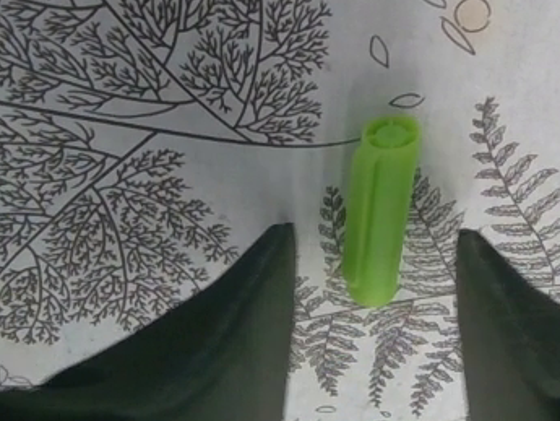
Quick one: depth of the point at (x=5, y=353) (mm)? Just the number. 166
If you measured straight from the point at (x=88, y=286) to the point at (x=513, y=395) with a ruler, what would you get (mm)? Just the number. 102
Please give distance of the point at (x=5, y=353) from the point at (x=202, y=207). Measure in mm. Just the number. 57
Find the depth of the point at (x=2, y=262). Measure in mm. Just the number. 153
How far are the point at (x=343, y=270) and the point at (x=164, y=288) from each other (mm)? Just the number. 39
